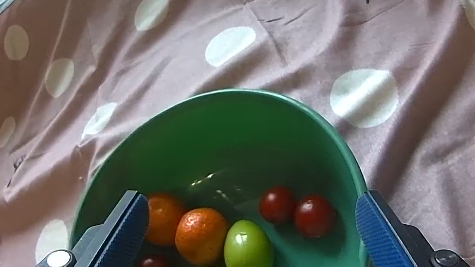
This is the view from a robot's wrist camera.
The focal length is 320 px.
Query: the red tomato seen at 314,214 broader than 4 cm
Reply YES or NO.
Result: NO
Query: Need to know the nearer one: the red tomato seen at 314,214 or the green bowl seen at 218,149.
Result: the red tomato
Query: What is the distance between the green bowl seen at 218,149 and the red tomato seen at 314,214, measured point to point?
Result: 9.5 cm
